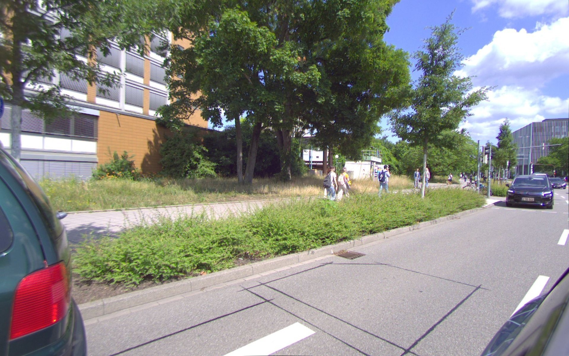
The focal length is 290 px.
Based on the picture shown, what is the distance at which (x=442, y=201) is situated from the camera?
11.3 meters

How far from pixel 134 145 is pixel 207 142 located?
6.76 meters

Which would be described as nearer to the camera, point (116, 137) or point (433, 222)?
point (433, 222)

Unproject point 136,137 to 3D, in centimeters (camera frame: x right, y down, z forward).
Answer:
(-1047, -258, 2140)

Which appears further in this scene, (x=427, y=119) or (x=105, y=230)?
(x=427, y=119)

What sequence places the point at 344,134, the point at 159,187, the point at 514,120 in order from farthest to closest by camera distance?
the point at 514,120, the point at 344,134, the point at 159,187

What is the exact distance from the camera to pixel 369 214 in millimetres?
7070

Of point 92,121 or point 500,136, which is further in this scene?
point 500,136

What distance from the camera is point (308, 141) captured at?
87.6 feet

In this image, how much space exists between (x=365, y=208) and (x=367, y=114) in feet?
41.5

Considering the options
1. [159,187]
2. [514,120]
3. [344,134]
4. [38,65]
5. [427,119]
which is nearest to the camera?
[38,65]

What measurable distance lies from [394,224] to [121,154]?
19.0 metres

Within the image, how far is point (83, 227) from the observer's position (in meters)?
6.80

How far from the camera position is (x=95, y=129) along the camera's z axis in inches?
752

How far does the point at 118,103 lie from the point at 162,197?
2789 centimetres

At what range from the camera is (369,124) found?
1959 cm

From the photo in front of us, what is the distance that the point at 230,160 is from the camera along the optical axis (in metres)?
25.5

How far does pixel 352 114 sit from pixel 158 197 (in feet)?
34.3

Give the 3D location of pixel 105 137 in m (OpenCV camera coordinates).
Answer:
(-11.58, -2.35, 19.43)

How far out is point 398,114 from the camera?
459 inches

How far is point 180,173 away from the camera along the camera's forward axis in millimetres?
22438

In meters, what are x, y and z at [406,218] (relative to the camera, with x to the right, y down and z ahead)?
(3.50, 1.17, 8.21)

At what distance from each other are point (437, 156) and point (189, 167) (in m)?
35.6
